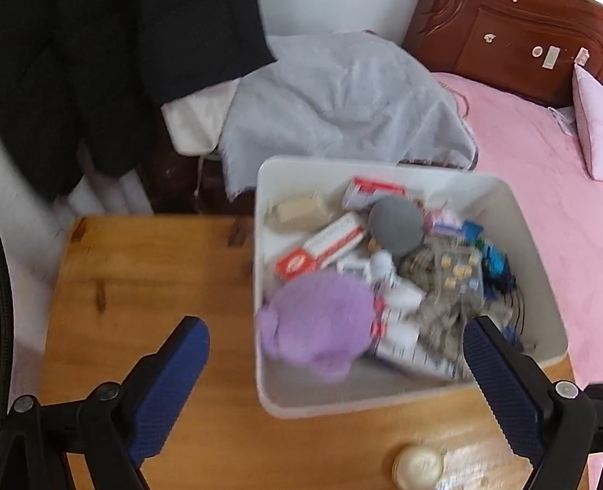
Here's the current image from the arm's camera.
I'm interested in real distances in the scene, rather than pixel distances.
line length the point at (x=117, y=366) to the point at (x=136, y=353) ... 3 centimetres
line length the point at (x=524, y=254) to the point at (x=283, y=309) ... 28 centimetres
line length the point at (x=352, y=469) to the point at (x=549, y=21) ... 108 centimetres
sensor-to-point at (x=352, y=469) distance ... 26 centimetres
the point at (x=117, y=366) or the point at (x=549, y=21) in front ... the point at (x=117, y=366)
